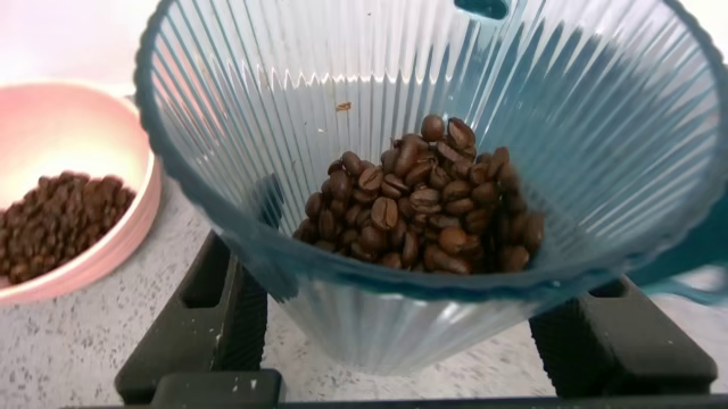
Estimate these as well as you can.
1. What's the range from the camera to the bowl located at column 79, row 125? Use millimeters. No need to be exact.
~268 mm
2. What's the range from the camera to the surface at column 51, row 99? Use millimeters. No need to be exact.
~254 mm
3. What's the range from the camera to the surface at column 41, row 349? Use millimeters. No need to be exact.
~232 mm
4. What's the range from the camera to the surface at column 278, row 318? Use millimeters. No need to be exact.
~254 mm
